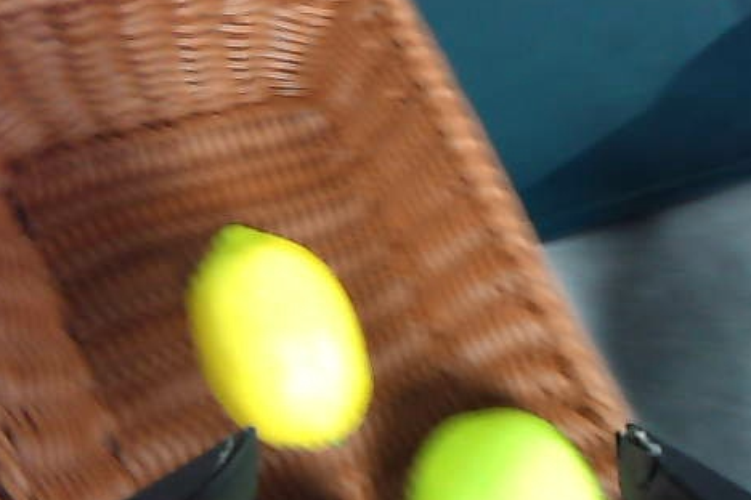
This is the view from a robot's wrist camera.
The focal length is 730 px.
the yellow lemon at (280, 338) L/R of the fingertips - left
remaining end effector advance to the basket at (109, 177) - 17.2 cm
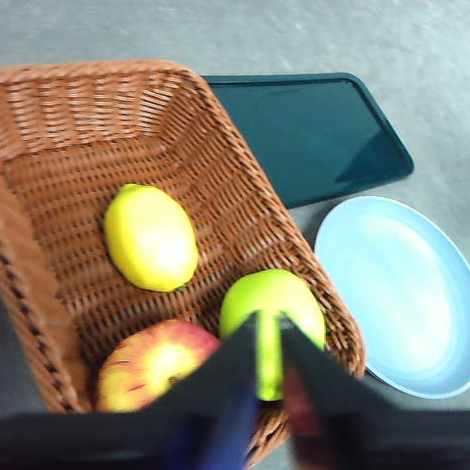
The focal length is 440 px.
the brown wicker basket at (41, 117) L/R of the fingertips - left
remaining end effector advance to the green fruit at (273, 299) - 13.5 cm
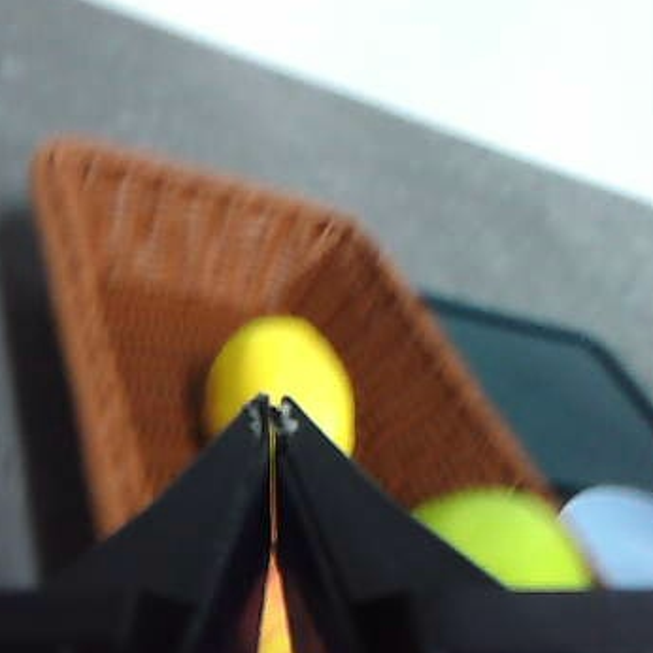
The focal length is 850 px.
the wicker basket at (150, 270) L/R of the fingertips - left
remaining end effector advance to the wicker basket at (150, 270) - 28.0 cm
